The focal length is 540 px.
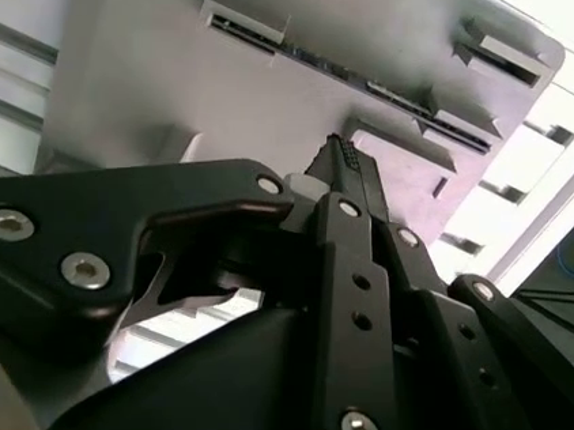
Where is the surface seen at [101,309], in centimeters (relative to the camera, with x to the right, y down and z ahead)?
(-2.5, 1.3, 7.3)

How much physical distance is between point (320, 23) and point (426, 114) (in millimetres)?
63

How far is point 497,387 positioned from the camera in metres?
0.085

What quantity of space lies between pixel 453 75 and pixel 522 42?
1.31 inches

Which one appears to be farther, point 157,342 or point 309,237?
point 157,342

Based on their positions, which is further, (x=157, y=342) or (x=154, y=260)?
(x=157, y=342)

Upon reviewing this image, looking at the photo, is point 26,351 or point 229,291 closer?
point 26,351

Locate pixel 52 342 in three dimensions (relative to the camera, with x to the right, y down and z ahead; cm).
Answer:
(-3.1, 1.7, 7.3)

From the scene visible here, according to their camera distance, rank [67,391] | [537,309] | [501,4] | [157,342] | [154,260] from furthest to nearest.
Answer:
[537,309]
[157,342]
[501,4]
[154,260]
[67,391]

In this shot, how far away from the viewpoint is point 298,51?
0.238 metres

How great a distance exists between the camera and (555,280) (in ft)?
4.308

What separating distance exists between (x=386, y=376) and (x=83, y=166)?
0.252 m

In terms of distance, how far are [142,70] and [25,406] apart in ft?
0.709

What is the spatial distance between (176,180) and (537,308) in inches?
48.51

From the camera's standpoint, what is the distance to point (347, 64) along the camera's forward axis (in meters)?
0.250

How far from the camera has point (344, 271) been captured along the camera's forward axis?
9.6 centimetres

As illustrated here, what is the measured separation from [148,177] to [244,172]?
24 mm

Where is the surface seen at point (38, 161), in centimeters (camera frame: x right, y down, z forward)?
(-13.3, -2.9, 29.2)

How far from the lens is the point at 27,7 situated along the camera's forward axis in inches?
10.00

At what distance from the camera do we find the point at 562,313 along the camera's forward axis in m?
1.303

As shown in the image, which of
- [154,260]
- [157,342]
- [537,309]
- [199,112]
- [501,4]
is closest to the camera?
[154,260]

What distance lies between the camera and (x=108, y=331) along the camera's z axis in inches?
3.02

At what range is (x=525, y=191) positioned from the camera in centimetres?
28.7
